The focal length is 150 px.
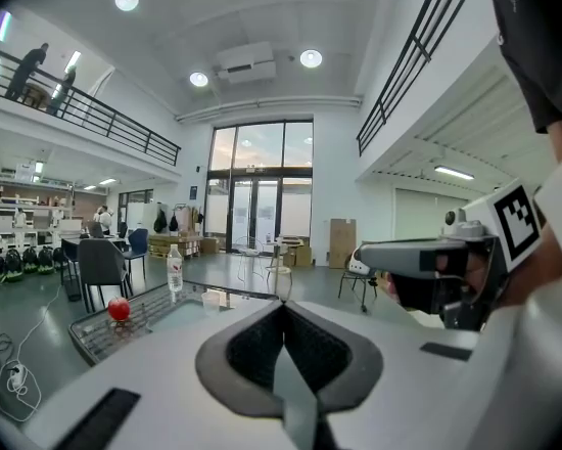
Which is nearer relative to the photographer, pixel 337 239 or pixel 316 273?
pixel 316 273

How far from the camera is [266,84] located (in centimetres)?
379.0

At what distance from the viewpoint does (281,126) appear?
4554mm

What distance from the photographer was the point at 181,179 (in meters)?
4.519

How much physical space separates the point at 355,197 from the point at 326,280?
2.365 m

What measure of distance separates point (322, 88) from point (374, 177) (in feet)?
9.797

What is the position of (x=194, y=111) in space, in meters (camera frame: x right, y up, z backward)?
(-2.824, 3.745, -4.047)

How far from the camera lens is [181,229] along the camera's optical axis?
13.025ft

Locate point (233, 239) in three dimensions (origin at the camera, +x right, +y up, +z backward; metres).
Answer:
(-1.466, -0.457, -4.636)

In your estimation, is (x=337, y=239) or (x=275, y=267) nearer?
(x=275, y=267)

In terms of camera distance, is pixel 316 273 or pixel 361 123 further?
pixel 361 123

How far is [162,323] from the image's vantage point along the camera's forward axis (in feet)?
1.246

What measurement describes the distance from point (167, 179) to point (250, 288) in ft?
14.503

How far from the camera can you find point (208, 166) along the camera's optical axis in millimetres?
4756

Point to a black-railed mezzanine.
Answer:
[102,123]

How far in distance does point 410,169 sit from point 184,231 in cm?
584.8

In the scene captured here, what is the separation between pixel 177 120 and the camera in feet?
13.910

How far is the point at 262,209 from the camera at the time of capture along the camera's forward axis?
14.988 ft
